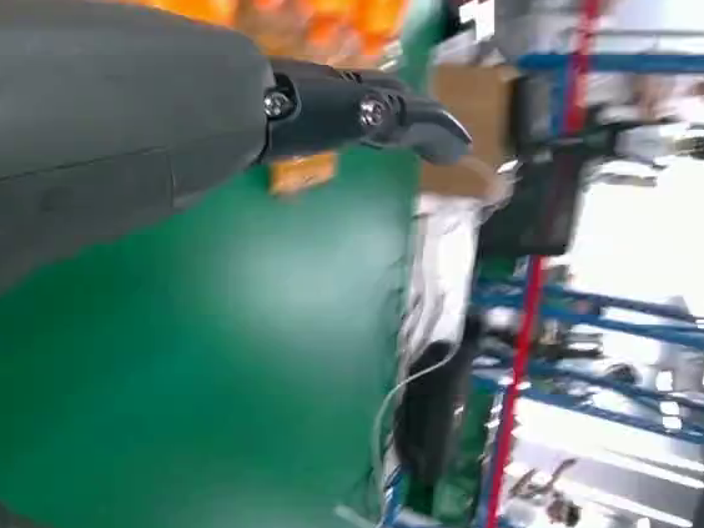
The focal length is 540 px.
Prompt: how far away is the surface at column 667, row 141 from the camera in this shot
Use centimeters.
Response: Approximately 278.2 cm.

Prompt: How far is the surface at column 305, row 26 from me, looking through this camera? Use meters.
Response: Looks like 0.415 m.

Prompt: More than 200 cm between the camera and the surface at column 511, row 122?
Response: no

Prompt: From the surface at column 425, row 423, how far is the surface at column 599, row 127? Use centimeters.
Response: Around 247.0 cm, point to point.

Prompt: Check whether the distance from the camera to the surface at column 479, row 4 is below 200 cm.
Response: yes

